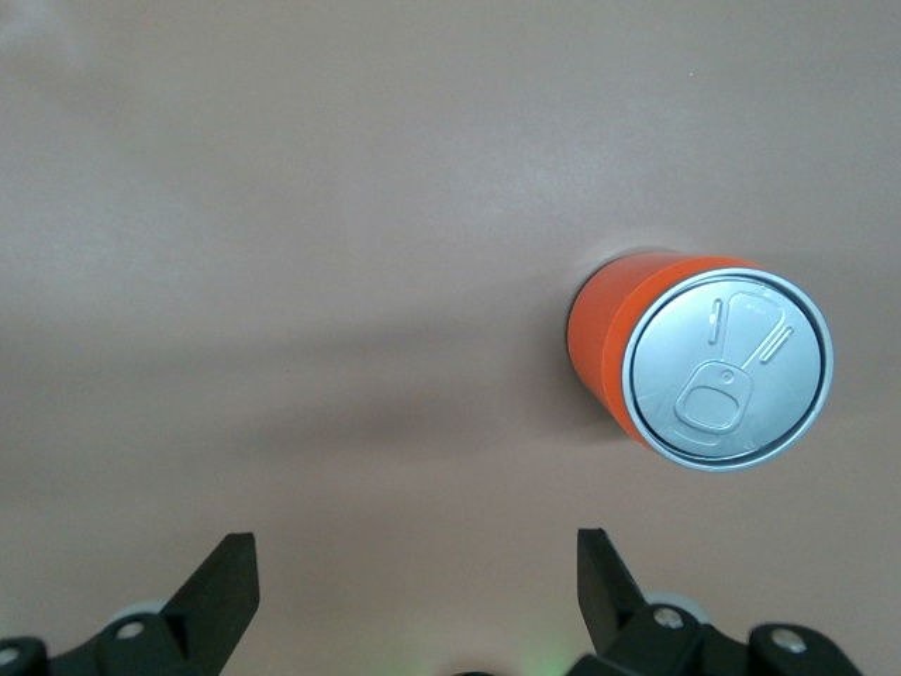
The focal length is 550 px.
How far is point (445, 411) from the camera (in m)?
0.65
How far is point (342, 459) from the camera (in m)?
0.67
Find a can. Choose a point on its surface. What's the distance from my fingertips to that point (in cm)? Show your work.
Where the fingertips would meet: at (418, 538), depth ≈ 16.4 cm
Can: at (706, 352), depth ≈ 42.9 cm
Forward = object depth − fingertip depth = 42.9 − 16.4 = 26.5 cm
Right of the fingertips ≈ 21.0 cm
Down from the fingertips ≈ -5.0 cm
Straight-line distance = √(forward² + right² + down²) = √(26.5² + 21.0² + (-5.0)²) = 34.2 cm
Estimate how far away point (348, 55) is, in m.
0.58
